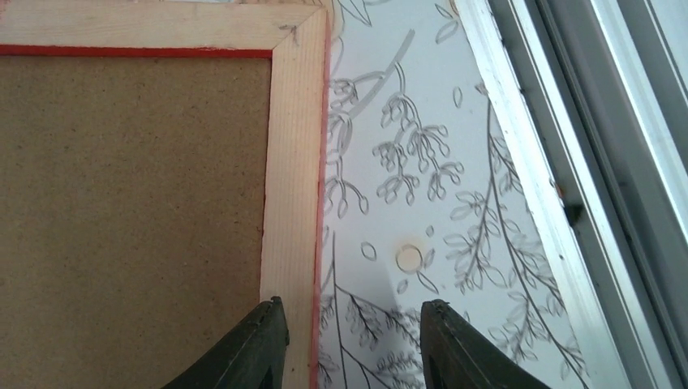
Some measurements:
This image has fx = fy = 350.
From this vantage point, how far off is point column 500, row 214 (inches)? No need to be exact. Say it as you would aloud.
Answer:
five inches
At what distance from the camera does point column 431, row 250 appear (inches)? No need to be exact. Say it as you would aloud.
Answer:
five inches
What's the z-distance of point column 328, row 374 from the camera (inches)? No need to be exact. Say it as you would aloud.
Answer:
five inches
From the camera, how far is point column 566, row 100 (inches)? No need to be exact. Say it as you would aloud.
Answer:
five inches
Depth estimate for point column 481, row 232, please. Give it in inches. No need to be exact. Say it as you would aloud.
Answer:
five inches
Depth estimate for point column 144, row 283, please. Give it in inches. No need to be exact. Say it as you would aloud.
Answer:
four inches
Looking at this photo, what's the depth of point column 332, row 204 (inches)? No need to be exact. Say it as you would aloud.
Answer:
five inches
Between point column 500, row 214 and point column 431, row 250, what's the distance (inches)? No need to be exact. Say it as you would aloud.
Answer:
one inch
